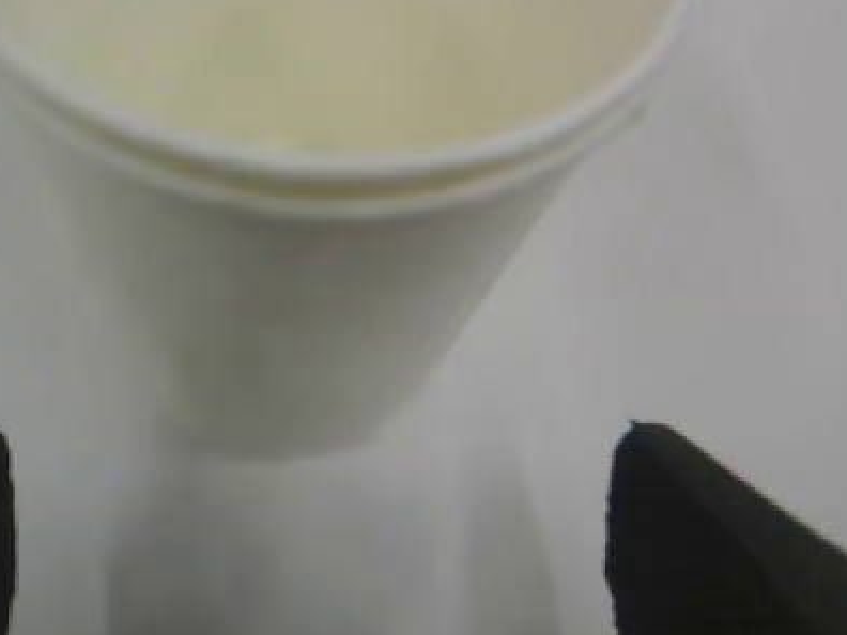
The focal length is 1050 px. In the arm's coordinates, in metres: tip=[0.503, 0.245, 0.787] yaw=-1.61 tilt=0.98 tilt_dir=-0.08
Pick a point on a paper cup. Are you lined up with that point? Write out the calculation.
Paper cup: at (304, 114)
Spot straight below the gripper: (294, 587)
Error right in the image ≈ -0.001 m
Error up in the image ≈ 0.070 m
Image right, in the arm's axes = (cos(yaw), sin(yaw)) = (cos(-1.61), sin(-1.61)) = (-0.039, -0.999)
Image up, in the arm's axes = (-sin(yaw), cos(yaw)) = (0.999, -0.039)
Move = error right * image right + error up * image up = -0.001 * (-0.039, -0.999) + 0.070 * (0.999, -0.039) = (0.070, -0.002) m
New position = tip + move = (0.503, 0.245) + (0.070, -0.002) = (0.573, 0.243) m
Distance to move = sqrt(0.070^2 + (-0.002)^2) = 0.070 m
Lined up (within 0.02 m)? 0.070 >= 0.02, so no
